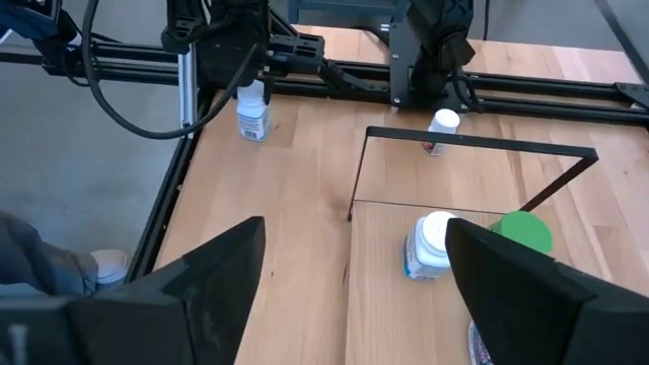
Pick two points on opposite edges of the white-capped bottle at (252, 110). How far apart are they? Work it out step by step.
Real span ≈ 4.3 cm
Edges: (236, 113), (267, 109)
Span in pixels = √((267 − 236)² + (113 − 109)²) = 31 px
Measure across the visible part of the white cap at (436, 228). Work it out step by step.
Real span ≈ 3.6 cm
Edges: (431, 247), (442, 211)
Span in pixels = √((442 − 431)² + (247 − 211)²) = 38 px
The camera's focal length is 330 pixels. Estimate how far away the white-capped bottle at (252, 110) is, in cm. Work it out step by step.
Depth = focal length × real span ÷ span in pixels = 330 × 4.3 ÷ 31 = 45.8 cm
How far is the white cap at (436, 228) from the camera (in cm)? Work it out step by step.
Depth = focal length × real span ÷ span in pixels = 330 × 3.6 ÷ 38 = 31.3 cm
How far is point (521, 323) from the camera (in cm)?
7.2
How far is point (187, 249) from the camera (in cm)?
41.5
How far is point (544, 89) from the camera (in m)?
0.556
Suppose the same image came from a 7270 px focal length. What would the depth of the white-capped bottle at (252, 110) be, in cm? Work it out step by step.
Depth = focal length × real span ÷ span in pixels = 7270 × 4.3 ÷ 31 = 1008.4 cm
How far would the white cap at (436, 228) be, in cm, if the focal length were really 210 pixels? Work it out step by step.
Depth = focal length × real span ÷ span in pixels = 210 × 3.6 ÷ 38 = 19.9 cm
